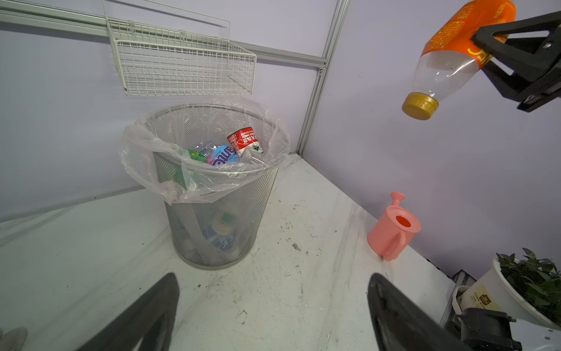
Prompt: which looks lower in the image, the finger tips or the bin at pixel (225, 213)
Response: the finger tips

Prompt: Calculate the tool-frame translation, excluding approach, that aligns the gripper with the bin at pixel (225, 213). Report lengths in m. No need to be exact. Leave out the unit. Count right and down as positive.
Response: -0.08, 0.12

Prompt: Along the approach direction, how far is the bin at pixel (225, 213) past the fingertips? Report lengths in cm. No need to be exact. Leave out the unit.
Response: 21

